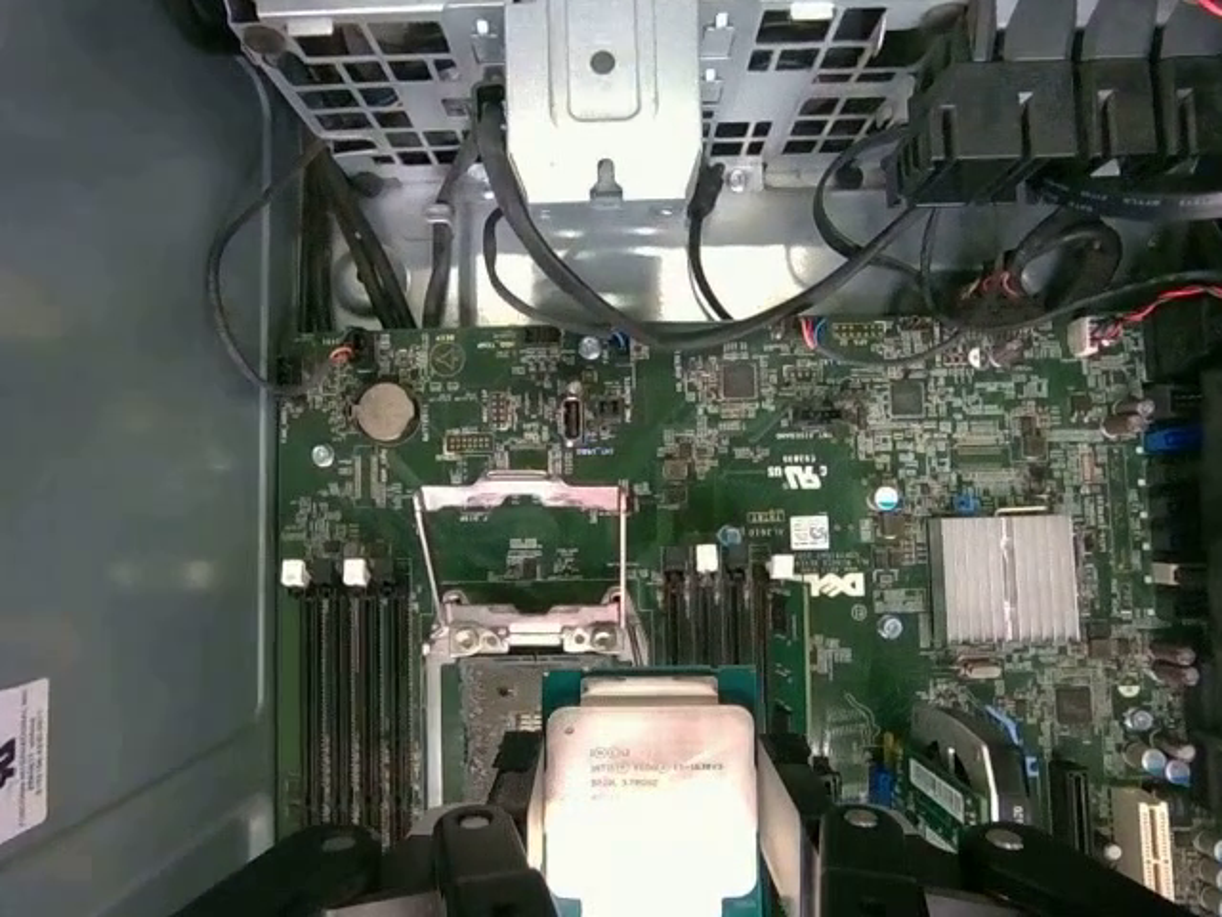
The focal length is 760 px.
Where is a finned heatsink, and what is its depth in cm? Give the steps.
Pixel: (1007, 579)
Endpoints: (932, 583), (1077, 578)
Size in pixels = √((1077 - 932)² + (583 - 578)²) = 145 px
Physical size ≈ 4.7 cm
Distance from the camera = focal length · physical size / size in pixels = 760 · 4.7 / 145 = 24.6 cm
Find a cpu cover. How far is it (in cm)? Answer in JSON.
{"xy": [556, 495], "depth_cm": 25.8}
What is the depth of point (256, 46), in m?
0.204
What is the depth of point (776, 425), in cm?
26.3
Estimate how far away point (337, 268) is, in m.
0.287
